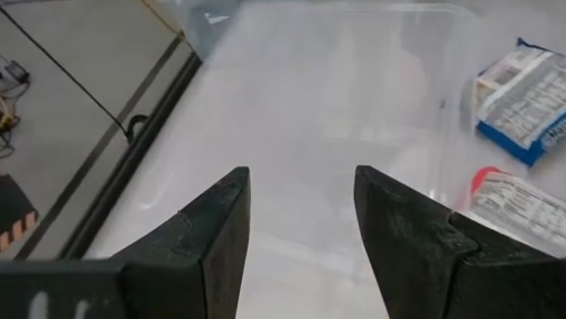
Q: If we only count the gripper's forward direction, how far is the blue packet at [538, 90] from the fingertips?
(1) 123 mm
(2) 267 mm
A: 2
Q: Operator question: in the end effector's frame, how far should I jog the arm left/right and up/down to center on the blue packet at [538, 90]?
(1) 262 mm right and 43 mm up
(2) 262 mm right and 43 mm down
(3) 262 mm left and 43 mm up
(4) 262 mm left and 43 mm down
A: 2
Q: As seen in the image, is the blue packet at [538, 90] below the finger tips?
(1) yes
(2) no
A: 2
